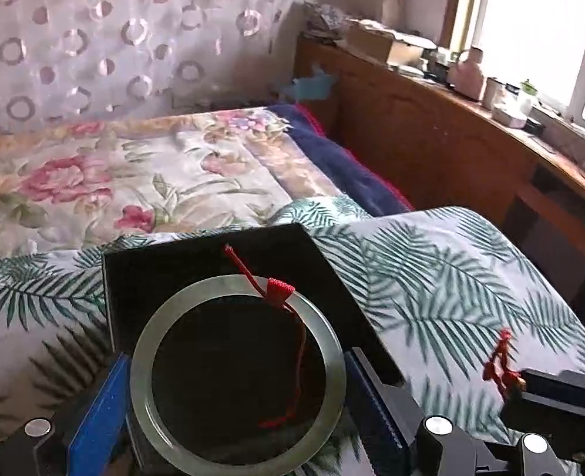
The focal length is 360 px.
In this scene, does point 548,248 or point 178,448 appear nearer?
point 178,448

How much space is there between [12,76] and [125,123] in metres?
0.88

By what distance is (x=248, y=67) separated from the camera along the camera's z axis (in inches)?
76.05

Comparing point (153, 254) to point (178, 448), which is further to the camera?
point (153, 254)

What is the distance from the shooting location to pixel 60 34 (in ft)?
4.22

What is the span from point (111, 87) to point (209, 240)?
183.5cm

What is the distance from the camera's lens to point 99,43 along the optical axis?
1.44 meters

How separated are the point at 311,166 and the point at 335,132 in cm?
90.6

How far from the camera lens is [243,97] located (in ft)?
6.69

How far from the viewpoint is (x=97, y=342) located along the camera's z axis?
0.657 ft

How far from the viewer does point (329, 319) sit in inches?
8.27

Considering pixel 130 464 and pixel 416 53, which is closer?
pixel 130 464

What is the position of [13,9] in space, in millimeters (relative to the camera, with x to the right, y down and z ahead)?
(-1240, -1131, 1063)

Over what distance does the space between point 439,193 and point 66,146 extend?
143.8 cm

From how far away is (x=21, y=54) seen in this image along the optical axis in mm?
1222

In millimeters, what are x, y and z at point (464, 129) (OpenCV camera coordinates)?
(691, -429, 1273)

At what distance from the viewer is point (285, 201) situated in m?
0.89

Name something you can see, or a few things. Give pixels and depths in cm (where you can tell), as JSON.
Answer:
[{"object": "palm-leaf bedspread", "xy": [445, 285], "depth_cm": 30.9}, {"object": "jade bangle", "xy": [144, 391]}]
